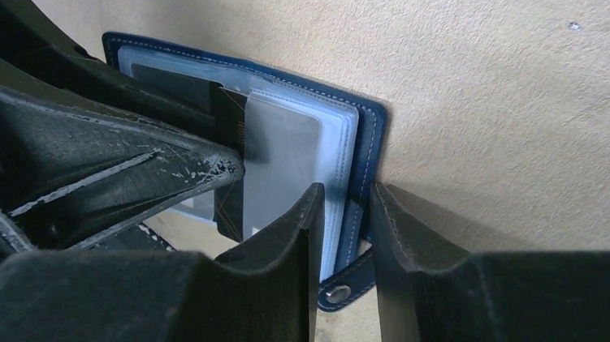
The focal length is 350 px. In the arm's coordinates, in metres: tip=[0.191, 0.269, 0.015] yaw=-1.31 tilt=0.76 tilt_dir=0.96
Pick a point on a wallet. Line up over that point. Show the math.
Wallet: at (307, 130)
Going straight down, the gripper lands at: (347, 188)
Error right in the picture ≈ -0.019 m
Error up in the picture ≈ 0.024 m
Picture right, in the arm's axes = (cos(yaw), sin(yaw)) = (cos(-1.31), sin(-1.31)) = (0.258, -0.966)
Picture up, in the arm's axes = (-sin(yaw), cos(yaw)) = (0.966, 0.258)
Move = error right × picture right + error up × picture up = -0.019 × (0.258, -0.966) + 0.024 × (0.966, 0.258) = (0.018, 0.025) m
Goal = tip + move = (0.191, 0.269) + (0.018, 0.025) = (0.209, 0.294) m
Length of the move = √(0.018² + 0.025²) = 0.031 m
Lined up before the move (within 0.02 m)? 0.031 ≥ 0.02, so no
